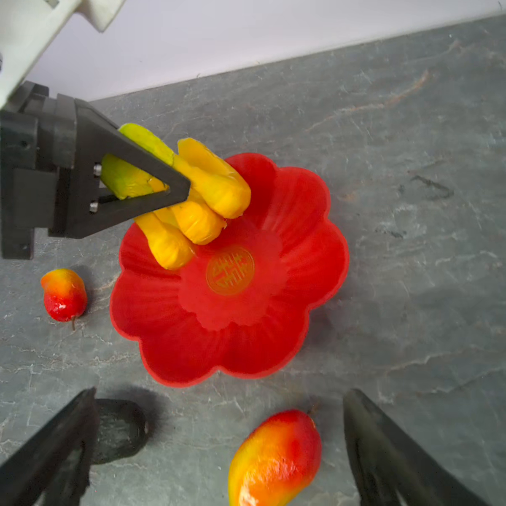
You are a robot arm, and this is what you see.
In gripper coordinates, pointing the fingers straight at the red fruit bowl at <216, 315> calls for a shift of 0.1 centimetres to the right and 11.9 centimetres down.
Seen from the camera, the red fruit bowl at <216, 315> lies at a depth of 31.3 centimetres.
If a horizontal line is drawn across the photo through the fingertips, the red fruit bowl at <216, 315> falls above it.
